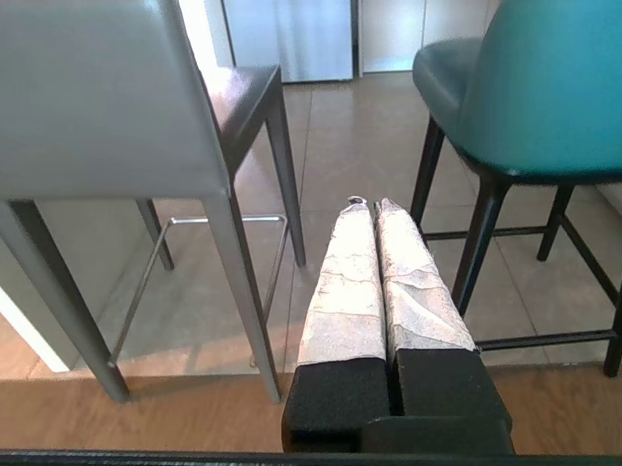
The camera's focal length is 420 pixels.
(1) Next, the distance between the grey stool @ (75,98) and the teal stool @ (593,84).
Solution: 594 mm
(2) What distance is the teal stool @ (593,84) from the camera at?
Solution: 443 mm
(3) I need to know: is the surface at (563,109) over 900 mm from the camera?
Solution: nope
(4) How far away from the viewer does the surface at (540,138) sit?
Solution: 504 mm
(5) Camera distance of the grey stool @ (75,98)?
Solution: 510 mm
